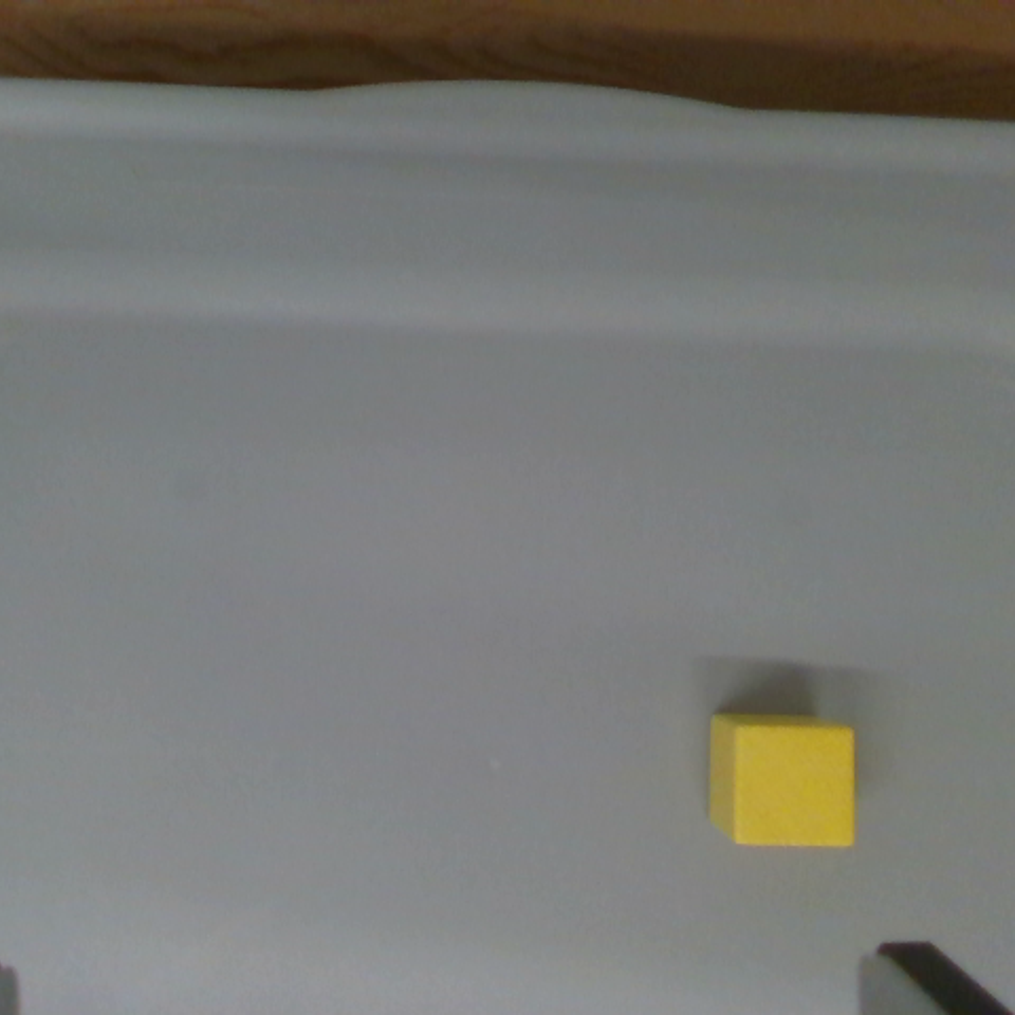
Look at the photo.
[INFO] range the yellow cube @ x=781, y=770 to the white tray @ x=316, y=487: 0.21 metres
